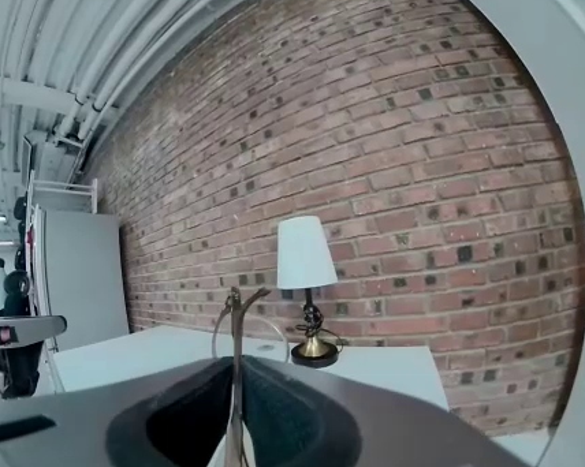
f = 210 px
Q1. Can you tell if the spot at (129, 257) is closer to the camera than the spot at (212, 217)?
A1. No.

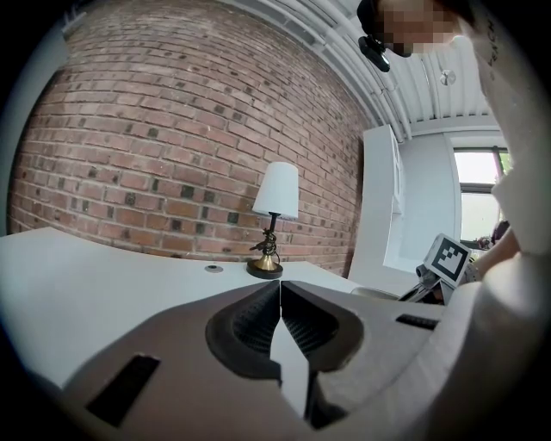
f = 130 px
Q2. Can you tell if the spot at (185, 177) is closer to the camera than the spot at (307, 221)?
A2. Yes.

